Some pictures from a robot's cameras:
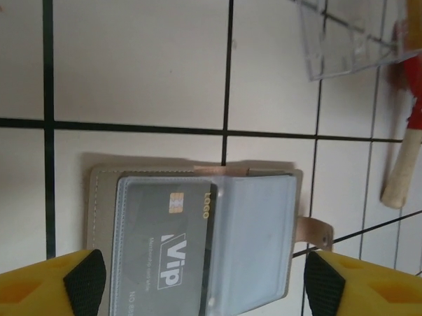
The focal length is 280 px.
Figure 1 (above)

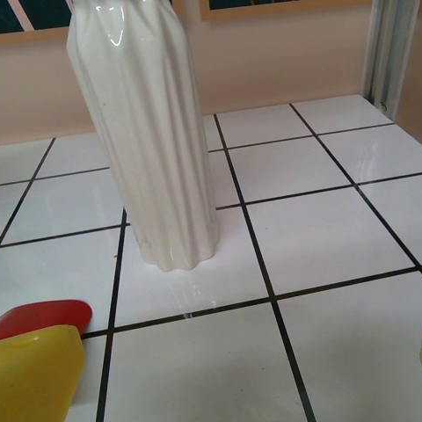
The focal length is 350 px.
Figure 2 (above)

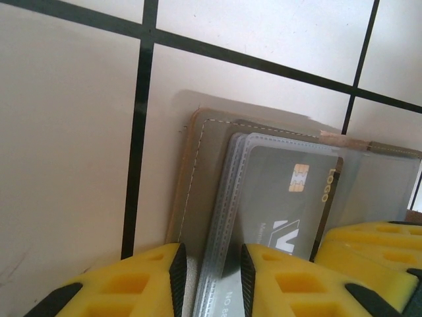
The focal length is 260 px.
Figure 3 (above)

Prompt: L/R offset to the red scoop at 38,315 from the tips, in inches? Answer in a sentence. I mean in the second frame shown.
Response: The sideways correction needed to align the end effector with the red scoop at 38,315 is 5.0 in to the left.

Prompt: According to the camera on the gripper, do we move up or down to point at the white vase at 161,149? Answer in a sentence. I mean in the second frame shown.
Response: In the wrist camera image, pointing straight at the white vase at 161,149 requires the gripper to move up.

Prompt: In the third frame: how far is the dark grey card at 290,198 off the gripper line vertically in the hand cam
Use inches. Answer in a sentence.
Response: In tool coordinates, the vertical delta from the gripper's pointing axis to the dark grey card at 290,198 is 0.5 in up.

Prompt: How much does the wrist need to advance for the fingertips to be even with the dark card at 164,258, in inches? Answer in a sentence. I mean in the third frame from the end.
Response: The along-axis distance from the fingertips to the dark card at 164,258 works out to 1.7 in.

